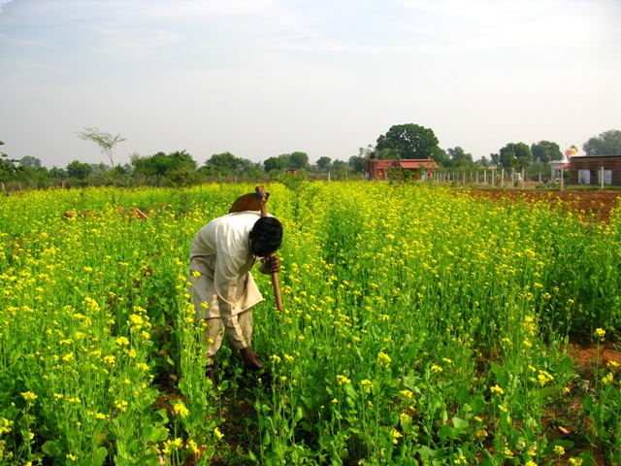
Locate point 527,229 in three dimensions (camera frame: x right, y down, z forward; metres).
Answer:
(3.21, -0.05, 8.47)

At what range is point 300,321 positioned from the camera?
4.89 meters

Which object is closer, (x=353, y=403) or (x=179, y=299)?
(x=353, y=403)

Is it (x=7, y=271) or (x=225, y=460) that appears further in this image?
(x=7, y=271)

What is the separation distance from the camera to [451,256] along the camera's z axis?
21.4 feet

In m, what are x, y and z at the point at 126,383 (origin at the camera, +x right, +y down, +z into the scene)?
(-0.95, 0.78, 2.95)

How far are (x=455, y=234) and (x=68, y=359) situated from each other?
552 cm

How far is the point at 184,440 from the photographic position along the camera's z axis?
139 inches

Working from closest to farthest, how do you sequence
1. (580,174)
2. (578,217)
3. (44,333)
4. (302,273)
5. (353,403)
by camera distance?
1. (353,403)
2. (44,333)
3. (302,273)
4. (578,217)
5. (580,174)

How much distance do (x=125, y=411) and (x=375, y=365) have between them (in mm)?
1522

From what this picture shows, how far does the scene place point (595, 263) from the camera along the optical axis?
591 cm

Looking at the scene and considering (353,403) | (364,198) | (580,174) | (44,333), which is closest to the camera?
(353,403)

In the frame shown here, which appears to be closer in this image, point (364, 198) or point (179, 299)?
point (179, 299)

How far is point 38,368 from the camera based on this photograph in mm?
3488

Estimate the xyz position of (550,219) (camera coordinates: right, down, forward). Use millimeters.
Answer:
(3660, -200, 8711)

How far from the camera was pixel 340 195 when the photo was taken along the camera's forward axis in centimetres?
1341

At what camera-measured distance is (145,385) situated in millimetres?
3000

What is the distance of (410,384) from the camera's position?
136 inches

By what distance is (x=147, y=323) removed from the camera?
11.4ft

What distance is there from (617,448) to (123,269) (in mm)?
4765

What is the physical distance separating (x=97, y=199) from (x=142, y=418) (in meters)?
16.0

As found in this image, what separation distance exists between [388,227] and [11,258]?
5.23m

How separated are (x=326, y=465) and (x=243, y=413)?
0.85 meters
